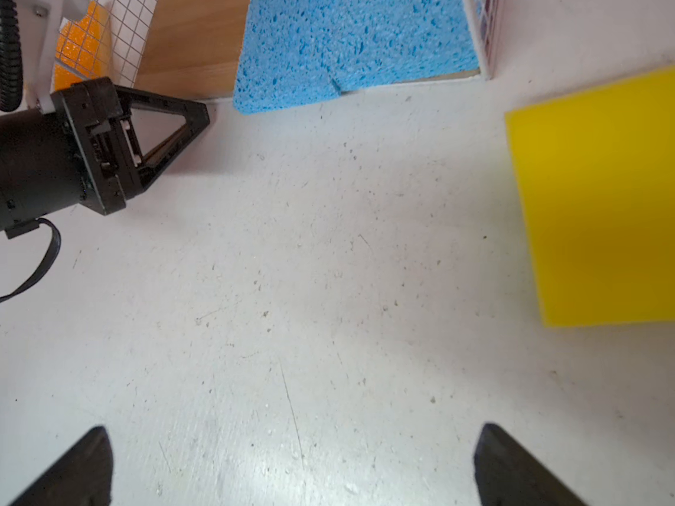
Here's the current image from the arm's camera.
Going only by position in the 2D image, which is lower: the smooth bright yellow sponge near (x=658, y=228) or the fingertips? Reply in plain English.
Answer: In the 2D image, the fingertips appear lower than the smooth bright yellow sponge near (x=658, y=228).
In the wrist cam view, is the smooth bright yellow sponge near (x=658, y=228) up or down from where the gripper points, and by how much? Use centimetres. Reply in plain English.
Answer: A correction of 2.4 centimeters up.
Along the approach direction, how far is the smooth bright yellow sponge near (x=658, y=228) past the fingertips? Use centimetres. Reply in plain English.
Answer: Around 5.8 centimeters forward.
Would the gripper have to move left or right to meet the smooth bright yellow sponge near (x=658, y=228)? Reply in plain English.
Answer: Pretty sure it's right.
